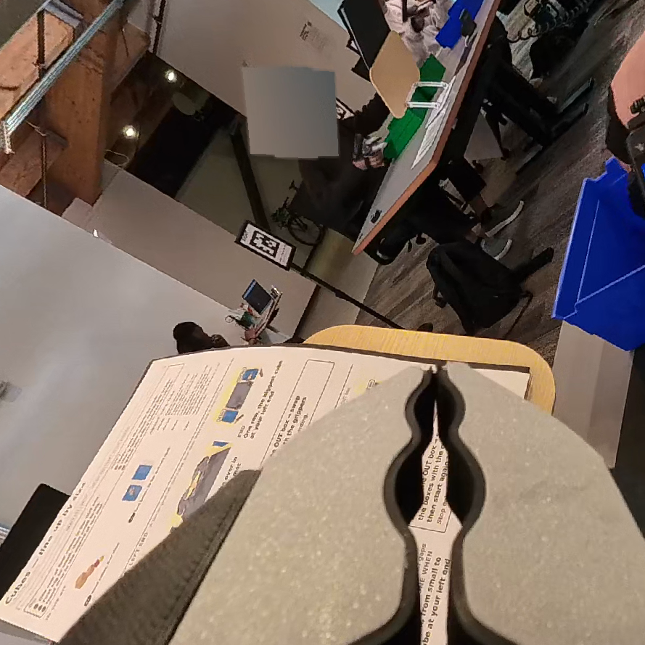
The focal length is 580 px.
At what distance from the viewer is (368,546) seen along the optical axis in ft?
0.25

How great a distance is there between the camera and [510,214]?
3.23 meters

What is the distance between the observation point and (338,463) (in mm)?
94

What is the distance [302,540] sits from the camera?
7.9cm

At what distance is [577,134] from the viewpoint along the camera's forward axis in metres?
3.01

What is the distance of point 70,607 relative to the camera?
48.9 cm

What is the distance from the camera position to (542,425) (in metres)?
0.10
